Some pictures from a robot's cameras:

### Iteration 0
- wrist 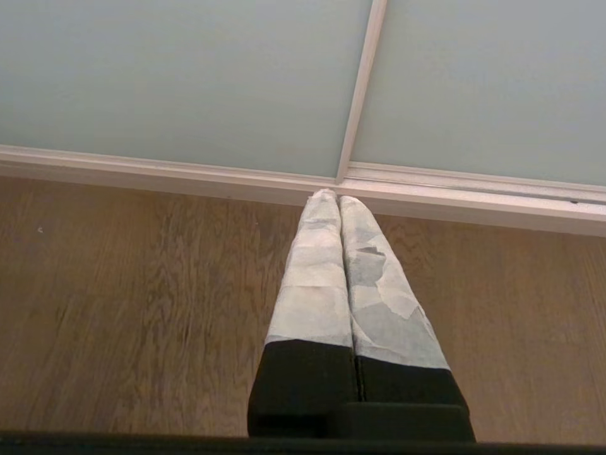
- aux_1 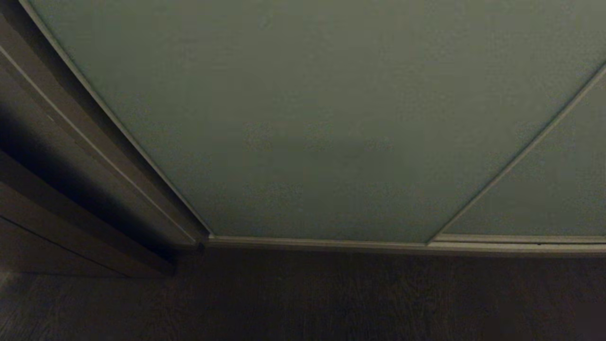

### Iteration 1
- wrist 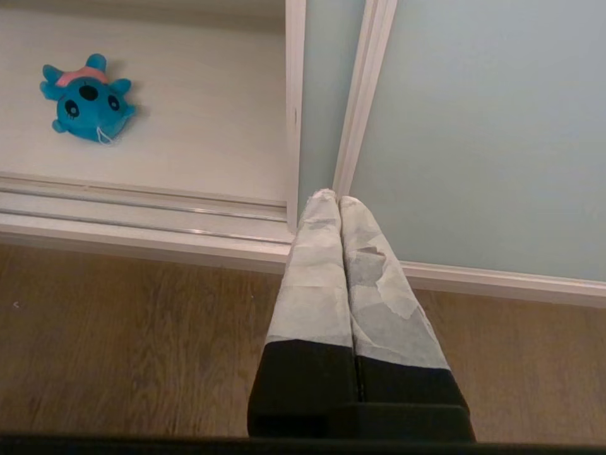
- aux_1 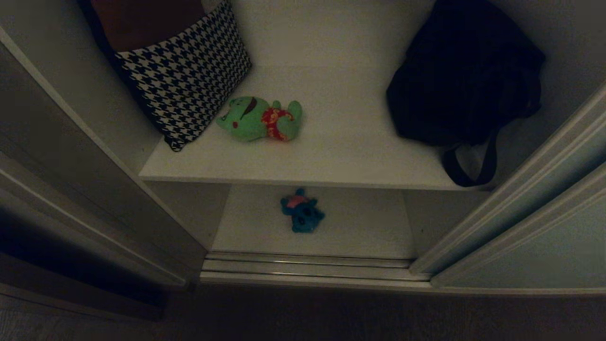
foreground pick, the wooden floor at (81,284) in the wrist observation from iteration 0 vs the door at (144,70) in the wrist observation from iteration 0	The door
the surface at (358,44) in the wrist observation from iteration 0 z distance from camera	48.0 centimetres
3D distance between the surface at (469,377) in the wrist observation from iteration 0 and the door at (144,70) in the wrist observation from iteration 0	68.4 centimetres
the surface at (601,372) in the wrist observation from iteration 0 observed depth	69.1 centimetres
